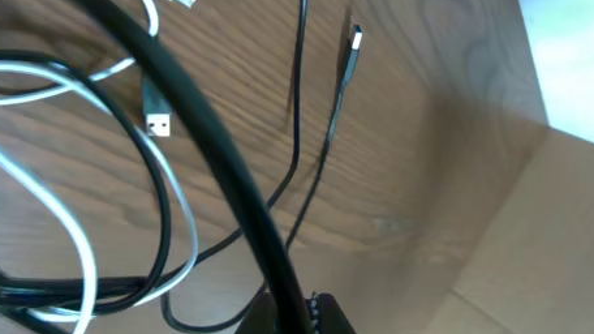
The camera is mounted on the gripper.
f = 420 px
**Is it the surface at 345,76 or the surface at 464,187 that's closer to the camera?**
surface at 345,76

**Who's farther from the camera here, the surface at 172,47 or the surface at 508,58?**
surface at 508,58

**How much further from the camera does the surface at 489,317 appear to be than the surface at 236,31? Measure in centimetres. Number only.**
63.7

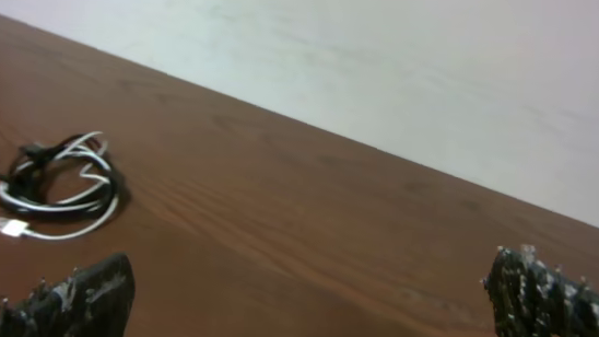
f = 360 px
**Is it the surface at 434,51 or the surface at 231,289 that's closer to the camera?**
surface at 231,289

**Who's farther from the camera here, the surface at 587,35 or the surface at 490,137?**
surface at 490,137

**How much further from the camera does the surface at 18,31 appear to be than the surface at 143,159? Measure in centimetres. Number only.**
30.2

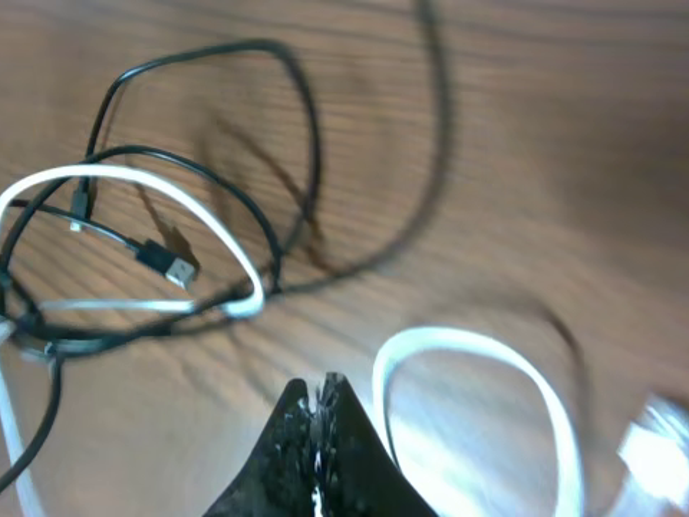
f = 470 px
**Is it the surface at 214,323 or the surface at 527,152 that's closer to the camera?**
surface at 527,152

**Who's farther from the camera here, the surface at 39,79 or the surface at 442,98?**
surface at 39,79

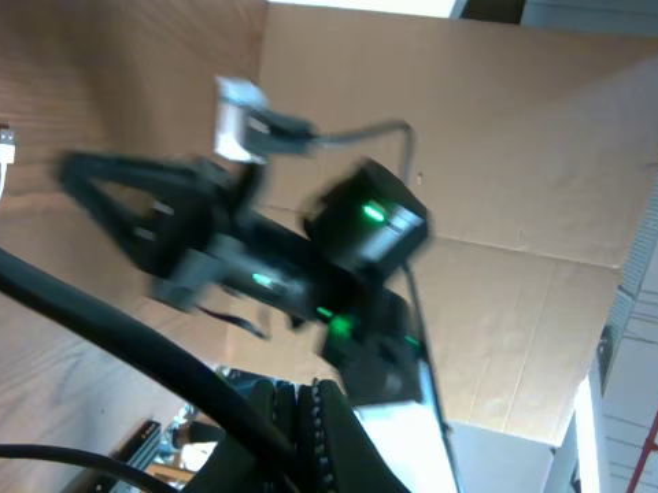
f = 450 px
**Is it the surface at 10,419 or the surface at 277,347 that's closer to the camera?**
surface at 10,419

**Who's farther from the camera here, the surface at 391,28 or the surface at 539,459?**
surface at 539,459

